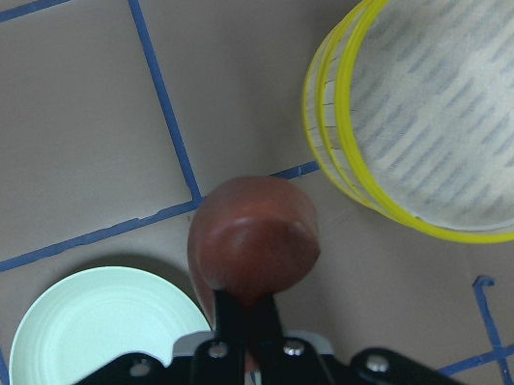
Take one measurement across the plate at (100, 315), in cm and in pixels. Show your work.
Physical size ≈ 17.5 cm
Edges: (13, 340), (193, 303)
Size in pixels = √((193 − 13)² + (340 − 303)²) = 184 px
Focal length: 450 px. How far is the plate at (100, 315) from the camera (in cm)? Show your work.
Depth = focal length × physical size / size in pixels = 450 × 17.5 / 184 = 42.8 cm
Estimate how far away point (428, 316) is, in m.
0.451
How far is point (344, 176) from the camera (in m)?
0.374
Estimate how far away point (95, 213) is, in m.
0.452
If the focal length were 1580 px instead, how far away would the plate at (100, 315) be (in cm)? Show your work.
Depth = focal length × physical size / size in pixels = 1580 × 17.5 / 184 = 150.3 cm
